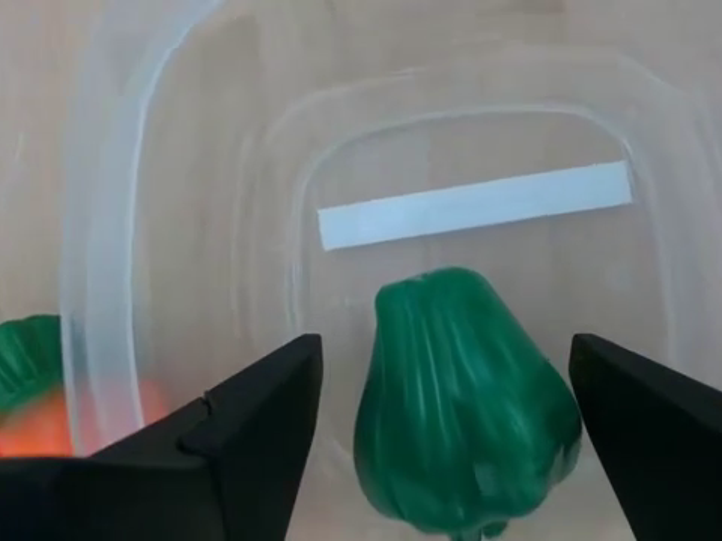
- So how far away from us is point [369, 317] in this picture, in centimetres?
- about 14.0 cm
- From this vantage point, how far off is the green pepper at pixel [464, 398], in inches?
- about 3.6 in
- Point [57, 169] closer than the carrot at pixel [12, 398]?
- nope
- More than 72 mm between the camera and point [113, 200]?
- yep
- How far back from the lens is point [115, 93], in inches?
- about 6.4 in
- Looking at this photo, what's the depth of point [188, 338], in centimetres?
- about 15.1 cm
